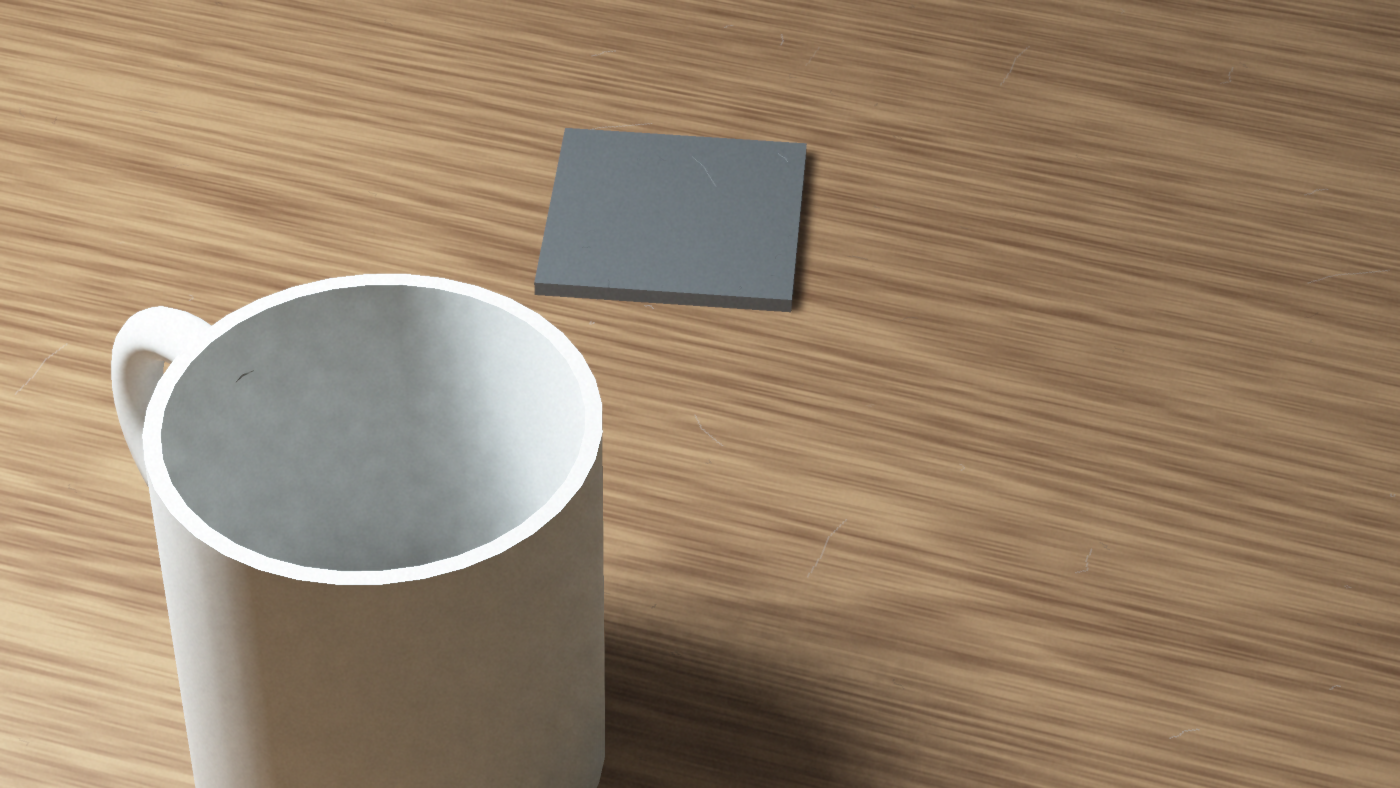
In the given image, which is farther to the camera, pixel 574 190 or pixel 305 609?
pixel 574 190

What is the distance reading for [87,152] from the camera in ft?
2.256

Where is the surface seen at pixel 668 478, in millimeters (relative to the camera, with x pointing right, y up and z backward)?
(-7, -18, -608)

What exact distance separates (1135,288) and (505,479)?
0.178m

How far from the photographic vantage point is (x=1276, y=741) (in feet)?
1.827

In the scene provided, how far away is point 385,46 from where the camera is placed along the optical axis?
721mm

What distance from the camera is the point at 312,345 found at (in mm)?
529

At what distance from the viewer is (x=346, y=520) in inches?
22.07

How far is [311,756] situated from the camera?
0.498 m

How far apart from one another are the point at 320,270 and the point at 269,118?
2.35 inches

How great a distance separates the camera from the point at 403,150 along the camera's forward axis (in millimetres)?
690

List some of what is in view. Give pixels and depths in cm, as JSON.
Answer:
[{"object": "tile", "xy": [673, 220], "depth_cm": 66.6}]

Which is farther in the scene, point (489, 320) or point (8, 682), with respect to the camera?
point (8, 682)

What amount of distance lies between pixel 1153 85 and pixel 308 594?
12.59 inches

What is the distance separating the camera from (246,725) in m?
0.500

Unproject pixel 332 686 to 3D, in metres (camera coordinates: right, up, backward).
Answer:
(-0.061, -0.049, -0.484)

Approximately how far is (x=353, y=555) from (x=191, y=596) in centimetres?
8.0

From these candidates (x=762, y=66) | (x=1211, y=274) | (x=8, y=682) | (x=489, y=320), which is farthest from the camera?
(x=762, y=66)
